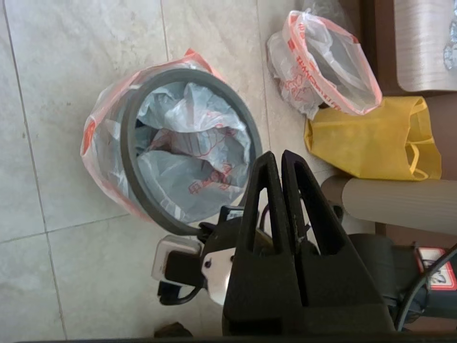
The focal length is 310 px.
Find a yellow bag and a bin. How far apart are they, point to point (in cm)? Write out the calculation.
Yellow bag: at (367, 138), depth ~ 90.9 cm
Bin: at (109, 142), depth ~ 42.7 cm
Offset across the image ~ 53.9 cm
Depth offset = 90.9 - 42.7 = 48.2 cm
Distance = sqrt(offset across the image**2 + depth offset**2) = sqrt(53.9**2 + 48.2**2) = 72.3 cm
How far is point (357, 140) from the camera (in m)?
0.932
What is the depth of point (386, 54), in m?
1.164
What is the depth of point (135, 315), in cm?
72.9
